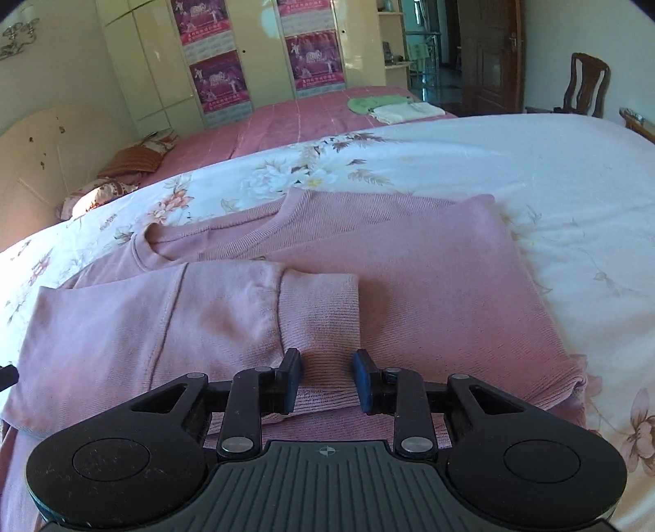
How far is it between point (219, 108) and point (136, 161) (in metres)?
0.972

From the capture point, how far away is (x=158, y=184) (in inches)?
16.31

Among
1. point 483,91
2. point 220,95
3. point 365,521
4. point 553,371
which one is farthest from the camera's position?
point 483,91

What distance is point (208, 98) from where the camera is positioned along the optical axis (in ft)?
6.305

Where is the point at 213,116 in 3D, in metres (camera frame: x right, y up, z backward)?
(-0.905, 1.313, -2.038)

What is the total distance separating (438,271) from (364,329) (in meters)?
0.069

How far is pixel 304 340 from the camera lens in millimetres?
170

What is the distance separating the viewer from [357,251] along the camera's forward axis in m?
0.232

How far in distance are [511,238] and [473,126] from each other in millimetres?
268

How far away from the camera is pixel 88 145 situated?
1306 mm

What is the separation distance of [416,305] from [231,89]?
2419mm

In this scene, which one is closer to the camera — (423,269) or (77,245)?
(423,269)

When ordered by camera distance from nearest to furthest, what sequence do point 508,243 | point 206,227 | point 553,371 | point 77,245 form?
point 553,371 < point 508,243 < point 206,227 < point 77,245

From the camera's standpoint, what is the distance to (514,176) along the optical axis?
0.275 meters

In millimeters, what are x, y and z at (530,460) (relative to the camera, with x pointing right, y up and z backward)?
(41, -36, -44)

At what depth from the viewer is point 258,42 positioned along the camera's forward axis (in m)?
1.691

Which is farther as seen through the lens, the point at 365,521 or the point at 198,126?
the point at 198,126

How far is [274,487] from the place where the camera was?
4.5cm

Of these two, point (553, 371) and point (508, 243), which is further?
point (508, 243)

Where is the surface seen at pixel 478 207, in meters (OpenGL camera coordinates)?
(0.128, 0.064, -0.232)

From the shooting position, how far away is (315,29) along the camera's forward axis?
168.3 centimetres

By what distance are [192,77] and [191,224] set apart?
2.276 meters

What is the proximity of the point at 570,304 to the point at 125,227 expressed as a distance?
497 mm
